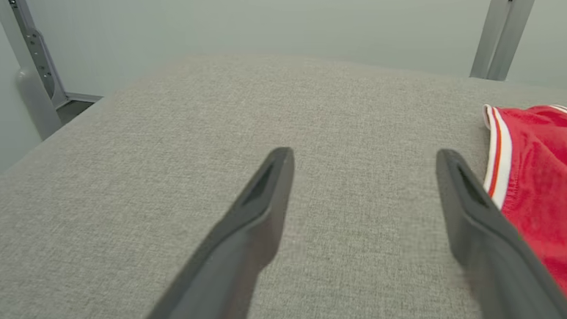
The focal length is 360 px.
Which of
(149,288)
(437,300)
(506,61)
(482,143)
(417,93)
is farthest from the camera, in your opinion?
(506,61)

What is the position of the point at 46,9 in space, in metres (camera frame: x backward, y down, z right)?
(-0.863, -0.331, -0.515)

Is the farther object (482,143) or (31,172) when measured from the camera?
(31,172)

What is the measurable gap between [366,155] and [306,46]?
1.746 ft

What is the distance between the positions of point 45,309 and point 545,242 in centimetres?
27.6

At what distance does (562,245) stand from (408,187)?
0.331 ft

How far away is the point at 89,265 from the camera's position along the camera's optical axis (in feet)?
0.748

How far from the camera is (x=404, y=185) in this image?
0.816 feet

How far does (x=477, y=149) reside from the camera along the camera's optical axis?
275mm

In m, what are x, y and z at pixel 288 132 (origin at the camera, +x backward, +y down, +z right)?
(-0.309, -0.024, 0.005)

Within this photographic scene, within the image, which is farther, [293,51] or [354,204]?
[293,51]

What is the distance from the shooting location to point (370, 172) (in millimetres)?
261

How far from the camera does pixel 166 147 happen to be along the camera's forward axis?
0.309m

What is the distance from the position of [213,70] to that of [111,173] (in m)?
0.184

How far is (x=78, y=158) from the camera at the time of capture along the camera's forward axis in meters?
0.312

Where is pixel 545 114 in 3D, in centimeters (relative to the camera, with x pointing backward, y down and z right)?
(-29.1, -4.1, 24.0)

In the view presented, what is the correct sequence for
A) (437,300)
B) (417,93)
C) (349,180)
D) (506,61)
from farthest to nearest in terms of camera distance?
1. (506,61)
2. (417,93)
3. (349,180)
4. (437,300)

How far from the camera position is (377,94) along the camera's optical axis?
0.361m

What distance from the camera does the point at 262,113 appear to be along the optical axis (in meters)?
0.336

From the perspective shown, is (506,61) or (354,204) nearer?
(354,204)

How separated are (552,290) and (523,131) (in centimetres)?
24.4

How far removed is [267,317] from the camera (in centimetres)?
19.0

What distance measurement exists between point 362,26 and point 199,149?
0.522 meters
